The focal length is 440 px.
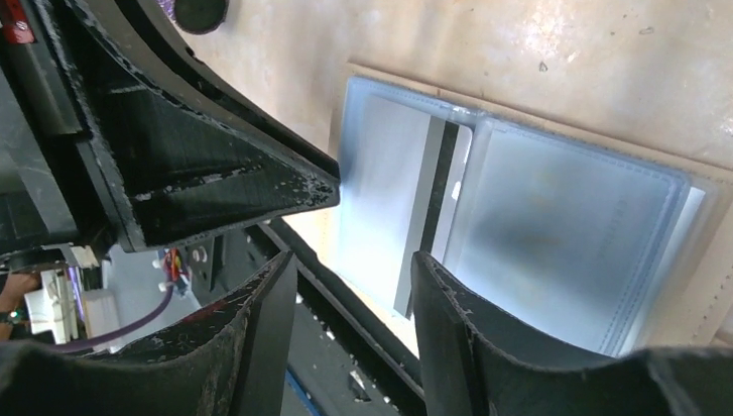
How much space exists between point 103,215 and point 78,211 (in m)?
0.012

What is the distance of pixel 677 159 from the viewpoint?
4.41 inches

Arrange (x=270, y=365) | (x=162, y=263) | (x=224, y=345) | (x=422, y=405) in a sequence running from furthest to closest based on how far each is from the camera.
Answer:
(x=162, y=263)
(x=422, y=405)
(x=270, y=365)
(x=224, y=345)

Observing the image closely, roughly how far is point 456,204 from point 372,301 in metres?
0.079

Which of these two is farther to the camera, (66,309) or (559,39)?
(66,309)

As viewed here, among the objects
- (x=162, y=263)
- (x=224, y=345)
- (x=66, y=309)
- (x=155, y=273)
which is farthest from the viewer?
(x=66, y=309)

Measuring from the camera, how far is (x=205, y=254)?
35.2cm

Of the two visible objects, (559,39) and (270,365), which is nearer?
(270,365)

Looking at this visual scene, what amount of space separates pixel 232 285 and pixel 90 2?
250 mm

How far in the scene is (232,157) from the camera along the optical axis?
16.8cm

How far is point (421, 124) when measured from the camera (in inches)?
6.58

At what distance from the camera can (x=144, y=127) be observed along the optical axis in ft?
0.514

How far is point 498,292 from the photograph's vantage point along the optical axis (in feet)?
0.501

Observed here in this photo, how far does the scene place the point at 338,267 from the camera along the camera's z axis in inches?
9.16

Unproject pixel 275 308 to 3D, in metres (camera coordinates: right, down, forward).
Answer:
(-0.022, 0.025, 0.108)

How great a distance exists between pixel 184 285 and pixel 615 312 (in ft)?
1.260

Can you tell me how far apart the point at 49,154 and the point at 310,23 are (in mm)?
129

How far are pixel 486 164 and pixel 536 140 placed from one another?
1.9 cm

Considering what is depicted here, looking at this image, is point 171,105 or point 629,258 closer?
point 629,258

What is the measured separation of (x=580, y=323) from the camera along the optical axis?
133 millimetres

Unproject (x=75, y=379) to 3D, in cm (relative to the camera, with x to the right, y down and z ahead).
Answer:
(-2.6, 1.5, 3.8)

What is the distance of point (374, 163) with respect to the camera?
192 millimetres

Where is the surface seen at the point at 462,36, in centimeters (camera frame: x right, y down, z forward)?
(3.4, -6.1, 15.3)
